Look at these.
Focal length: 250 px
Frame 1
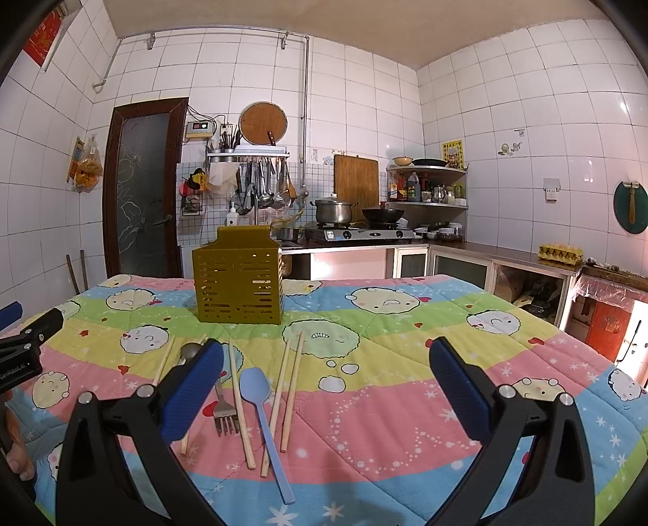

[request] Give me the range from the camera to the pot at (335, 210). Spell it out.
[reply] one hundred fifty-five centimetres
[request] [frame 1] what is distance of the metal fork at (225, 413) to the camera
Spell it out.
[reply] nineteen centimetres
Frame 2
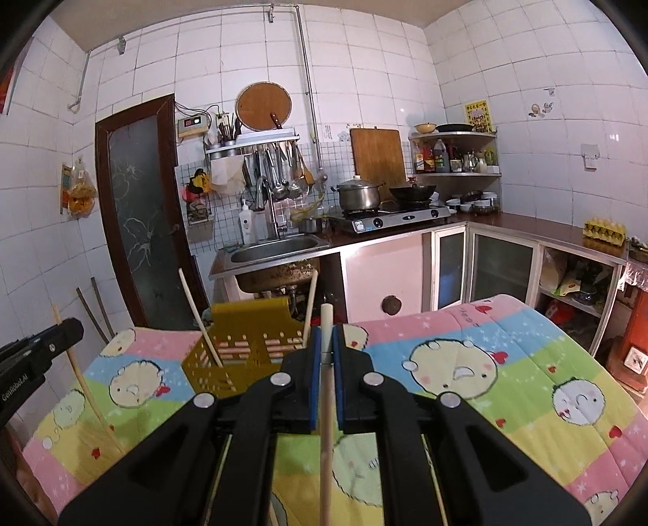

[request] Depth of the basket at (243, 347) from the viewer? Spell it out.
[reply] thirty-one centimetres
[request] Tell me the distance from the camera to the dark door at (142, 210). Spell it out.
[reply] one hundred twenty-eight centimetres
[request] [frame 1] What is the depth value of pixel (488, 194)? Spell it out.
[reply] one hundred sixty-eight centimetres
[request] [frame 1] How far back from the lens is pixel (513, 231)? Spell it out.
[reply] one hundred fifty-two centimetres
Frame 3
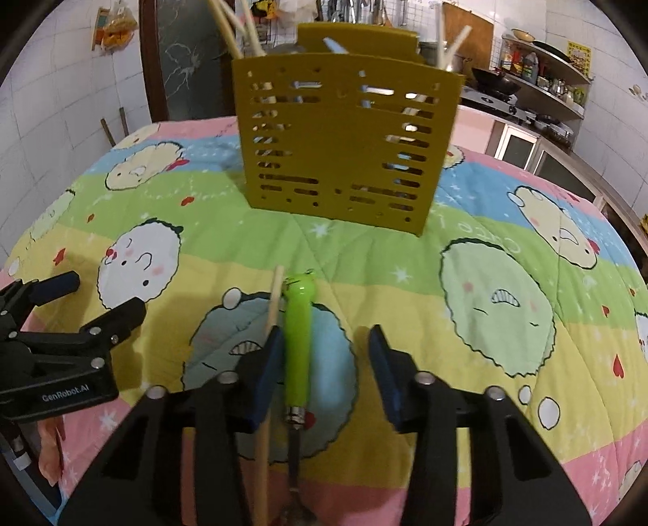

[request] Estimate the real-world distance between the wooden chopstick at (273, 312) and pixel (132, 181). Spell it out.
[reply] twenty-nine centimetres
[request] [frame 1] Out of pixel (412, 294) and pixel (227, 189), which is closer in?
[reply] pixel (412, 294)
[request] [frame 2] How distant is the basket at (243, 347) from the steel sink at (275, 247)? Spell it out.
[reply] one hundred six centimetres
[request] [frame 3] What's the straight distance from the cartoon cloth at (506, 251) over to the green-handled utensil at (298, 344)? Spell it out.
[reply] nineteen centimetres
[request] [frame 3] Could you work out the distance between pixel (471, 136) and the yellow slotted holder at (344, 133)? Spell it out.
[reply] one hundred twenty-six centimetres
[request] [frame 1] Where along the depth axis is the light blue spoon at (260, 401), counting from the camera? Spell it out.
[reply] twenty-one centimetres
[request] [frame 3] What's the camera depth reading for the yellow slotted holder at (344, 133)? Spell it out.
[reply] fifteen centimetres
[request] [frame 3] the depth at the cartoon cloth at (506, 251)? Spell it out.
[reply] eighteen centimetres
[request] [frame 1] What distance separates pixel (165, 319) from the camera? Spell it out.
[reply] thirty-nine centimetres
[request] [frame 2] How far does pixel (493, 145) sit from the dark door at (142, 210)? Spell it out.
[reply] two hundred sixty centimetres
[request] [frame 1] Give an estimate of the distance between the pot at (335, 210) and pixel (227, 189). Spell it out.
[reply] seventy-two centimetres
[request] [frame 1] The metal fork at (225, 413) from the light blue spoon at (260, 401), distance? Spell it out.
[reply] four centimetres
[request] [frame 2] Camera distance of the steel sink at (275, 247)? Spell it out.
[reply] one hundred thirty-four centimetres
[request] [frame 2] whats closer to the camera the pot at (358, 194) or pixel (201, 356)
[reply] pixel (201, 356)
